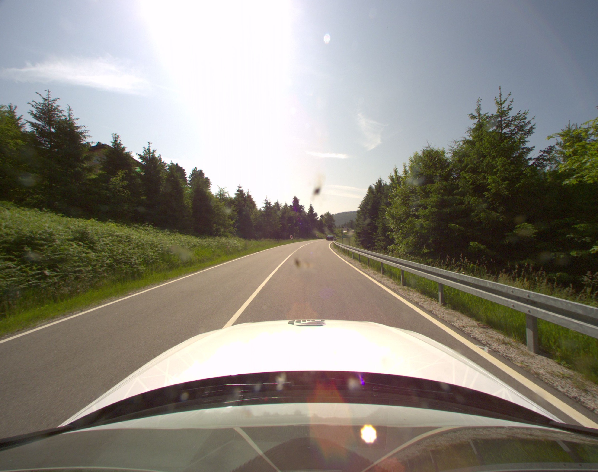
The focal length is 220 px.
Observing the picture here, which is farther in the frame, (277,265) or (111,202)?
(111,202)

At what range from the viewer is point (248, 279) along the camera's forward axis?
7990 mm

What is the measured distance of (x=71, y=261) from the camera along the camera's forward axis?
7.88 metres

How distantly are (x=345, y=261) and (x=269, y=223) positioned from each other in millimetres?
35671

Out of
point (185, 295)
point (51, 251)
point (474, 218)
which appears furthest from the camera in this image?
point (474, 218)

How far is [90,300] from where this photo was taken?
5927 mm

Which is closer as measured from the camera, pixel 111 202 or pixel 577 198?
pixel 577 198

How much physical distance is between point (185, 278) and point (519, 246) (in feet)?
57.9

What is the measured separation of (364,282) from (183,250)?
39.3ft

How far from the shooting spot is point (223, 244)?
21464 millimetres

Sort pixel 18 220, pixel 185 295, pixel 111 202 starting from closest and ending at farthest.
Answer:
pixel 185 295 → pixel 18 220 → pixel 111 202

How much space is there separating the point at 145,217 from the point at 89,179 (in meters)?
5.67

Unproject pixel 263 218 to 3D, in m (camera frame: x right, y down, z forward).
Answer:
(-7.05, -3.40, 45.05)

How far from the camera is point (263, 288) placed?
6624mm

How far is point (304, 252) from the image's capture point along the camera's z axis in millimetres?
19923

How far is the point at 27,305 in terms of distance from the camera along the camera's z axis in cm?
594

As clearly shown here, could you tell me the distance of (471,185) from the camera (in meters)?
12.5

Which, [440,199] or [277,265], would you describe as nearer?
[277,265]

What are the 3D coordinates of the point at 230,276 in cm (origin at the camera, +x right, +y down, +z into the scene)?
(-258, 153, 860)

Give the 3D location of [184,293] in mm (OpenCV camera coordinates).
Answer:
(-3214, 1603, 6417)

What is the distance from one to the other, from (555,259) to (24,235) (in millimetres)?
20487

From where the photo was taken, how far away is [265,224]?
153 feet

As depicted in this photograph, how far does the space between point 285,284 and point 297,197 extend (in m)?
74.3
